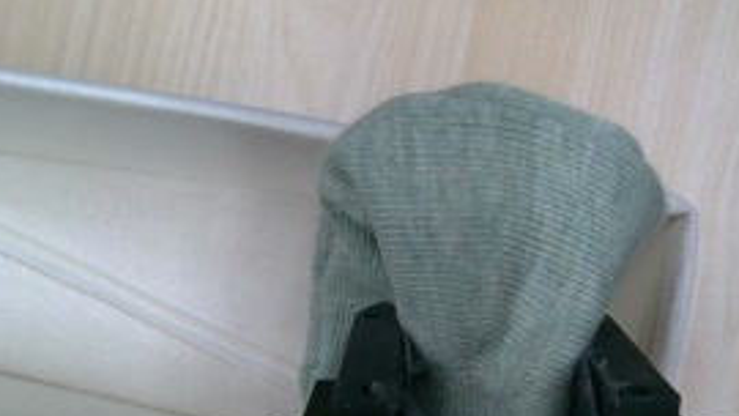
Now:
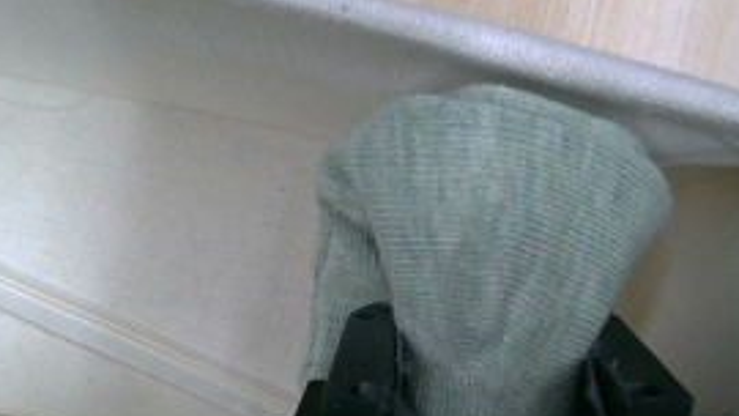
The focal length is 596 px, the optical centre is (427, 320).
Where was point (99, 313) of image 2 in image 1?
[227, 336]
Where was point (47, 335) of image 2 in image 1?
[191, 352]
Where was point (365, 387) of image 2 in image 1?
on the gripper
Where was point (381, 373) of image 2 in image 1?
on the gripper
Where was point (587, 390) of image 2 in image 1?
on the gripper
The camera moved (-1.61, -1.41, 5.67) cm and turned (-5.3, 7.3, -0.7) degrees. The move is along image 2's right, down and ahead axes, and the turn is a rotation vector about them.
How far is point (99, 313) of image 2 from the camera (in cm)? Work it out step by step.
In image 1: (227, 336)
Lens distortion: small
Corrected for the turn = (227, 336) rotated by (5.3, -7.3, 0.7) degrees = (138, 277)
Disparity in x = 138 - 99 = 39 px
Pixels from centre = 138 - 427 = -289 px
Depth = (focal length × move right - pixels from centre × move ahead) / disparity = (596 × (-1.61) - (-289) × 5.67) / 39 = (-959.56 - (-1638.63)) / 39 = 679.07 / 39 = 17.4 cm
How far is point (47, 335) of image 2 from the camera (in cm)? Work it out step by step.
In image 1: (191, 352)
Lens distortion: small
Corrected for the turn = (191, 352) rotated by (5.3, -7.3, 0.7) degrees = (98, 293)
Disparity in x = 98 - 47 = 51 px
Pixels from centre = 98 - 427 = -329 px
Depth = (focal length × move right - pixels from centre × move ahead) / disparity = (596 × (-1.61) - (-329) × 5.67) / 51 = (-959.56 - (-1865.43)) / 51 = 905.87 / 51 = 17.8 cm
